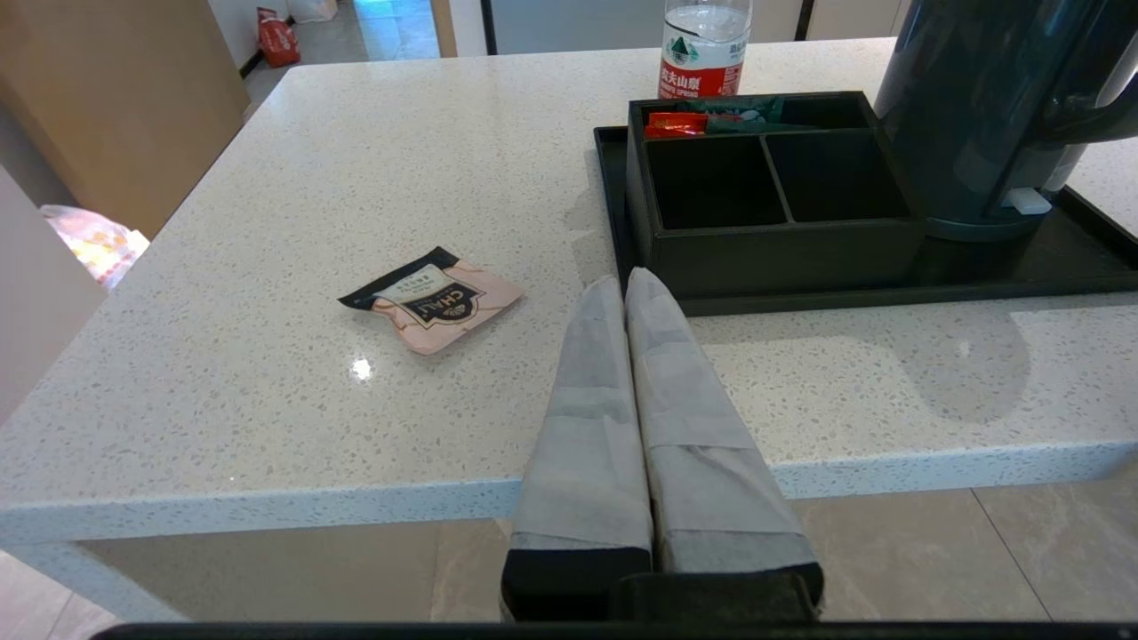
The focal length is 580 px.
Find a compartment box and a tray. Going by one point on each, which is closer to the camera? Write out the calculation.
Compartment box: pixel (772, 212), depth: about 34.8 cm
Tray: pixel (1077, 259), depth: about 39.5 cm
Compare the depths: 34.8 < 39.5
Closer: compartment box
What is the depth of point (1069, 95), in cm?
32.5
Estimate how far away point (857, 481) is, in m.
0.309
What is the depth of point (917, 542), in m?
1.120
